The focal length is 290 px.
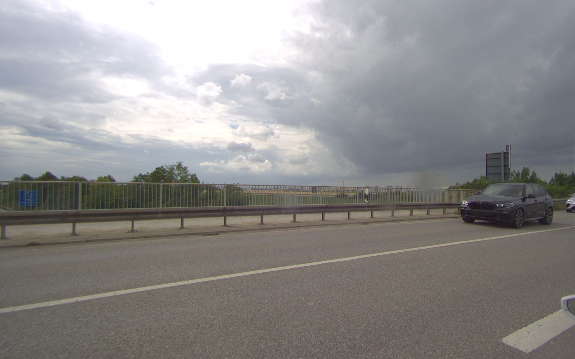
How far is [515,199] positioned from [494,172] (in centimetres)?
2313

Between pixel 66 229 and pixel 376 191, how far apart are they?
14.2 meters

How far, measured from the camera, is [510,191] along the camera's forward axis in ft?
45.0

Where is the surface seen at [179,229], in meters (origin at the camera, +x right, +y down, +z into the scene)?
(-3.01, 1.27, 8.05)

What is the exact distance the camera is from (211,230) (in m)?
8.48

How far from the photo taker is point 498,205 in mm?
11640

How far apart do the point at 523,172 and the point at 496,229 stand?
144ft

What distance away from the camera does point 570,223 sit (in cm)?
1222

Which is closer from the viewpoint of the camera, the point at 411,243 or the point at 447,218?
the point at 411,243

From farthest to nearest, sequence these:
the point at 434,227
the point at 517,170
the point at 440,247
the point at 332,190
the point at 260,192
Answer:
the point at 517,170, the point at 332,190, the point at 260,192, the point at 434,227, the point at 440,247

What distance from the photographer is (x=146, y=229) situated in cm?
800

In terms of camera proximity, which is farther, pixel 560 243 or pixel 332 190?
pixel 332 190

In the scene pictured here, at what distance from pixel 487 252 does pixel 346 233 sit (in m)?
3.36

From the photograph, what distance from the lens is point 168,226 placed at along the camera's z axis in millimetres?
8618

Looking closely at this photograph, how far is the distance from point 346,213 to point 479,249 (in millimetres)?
6622

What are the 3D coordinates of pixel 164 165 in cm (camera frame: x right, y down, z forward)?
(-1529, -186, 3601)

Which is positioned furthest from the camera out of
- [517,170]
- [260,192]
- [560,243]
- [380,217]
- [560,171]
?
[560,171]

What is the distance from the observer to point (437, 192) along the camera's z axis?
19985 millimetres

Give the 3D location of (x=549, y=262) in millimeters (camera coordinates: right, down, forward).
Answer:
(5136, 1534, 5823)

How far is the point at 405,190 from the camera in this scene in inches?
718

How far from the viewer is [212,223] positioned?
952 cm

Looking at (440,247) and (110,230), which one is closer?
(440,247)

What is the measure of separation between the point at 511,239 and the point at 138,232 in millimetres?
10327
